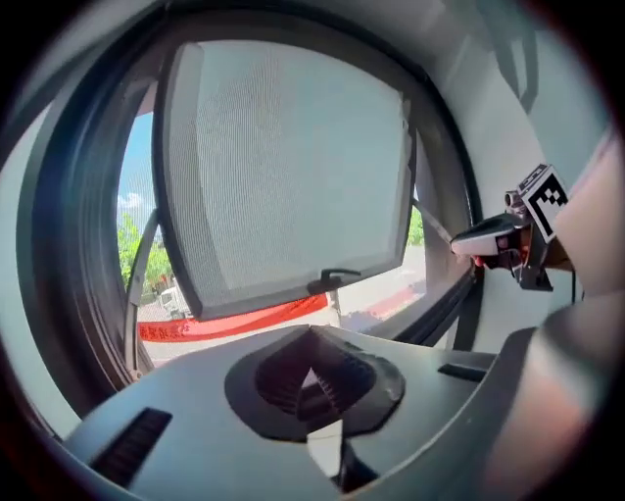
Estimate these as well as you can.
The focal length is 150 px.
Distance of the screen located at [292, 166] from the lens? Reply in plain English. From where the picture was taken, the screen located at [292, 166] is about 13.5 in away.
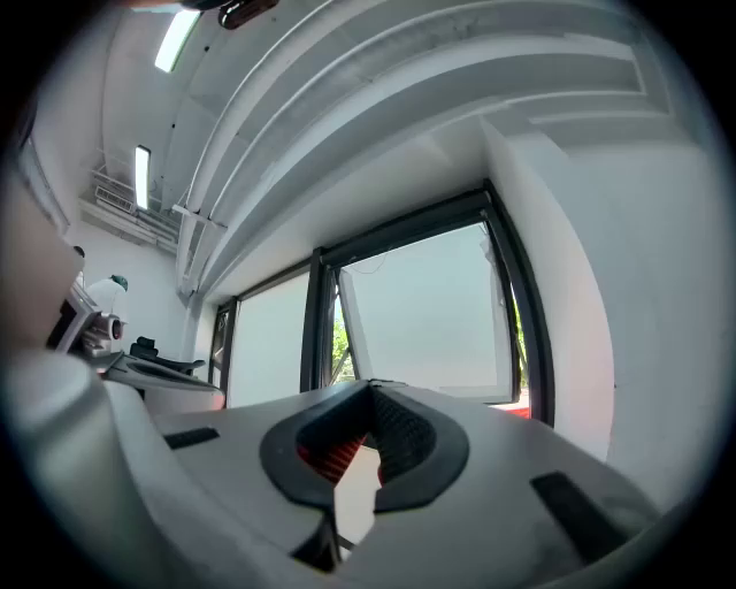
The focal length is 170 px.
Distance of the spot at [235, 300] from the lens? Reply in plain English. From where the picture was taken, the spot at [235, 300] is about 73.3 in away.
